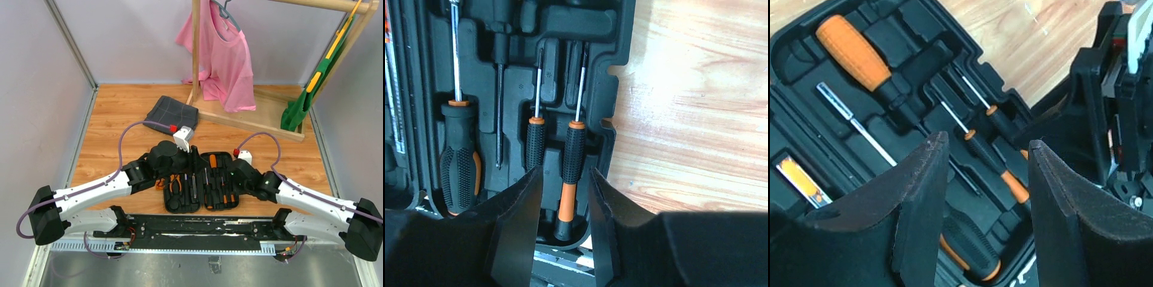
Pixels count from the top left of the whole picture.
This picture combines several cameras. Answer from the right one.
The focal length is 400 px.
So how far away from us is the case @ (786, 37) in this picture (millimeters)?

279 millimeters.

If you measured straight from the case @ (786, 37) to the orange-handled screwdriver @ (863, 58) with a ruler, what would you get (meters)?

0.054 meters.

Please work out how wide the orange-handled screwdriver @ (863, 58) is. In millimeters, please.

23 millimeters.

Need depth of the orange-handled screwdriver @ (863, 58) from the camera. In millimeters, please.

297 millimeters.

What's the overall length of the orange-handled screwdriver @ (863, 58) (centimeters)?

10.4 centimeters.

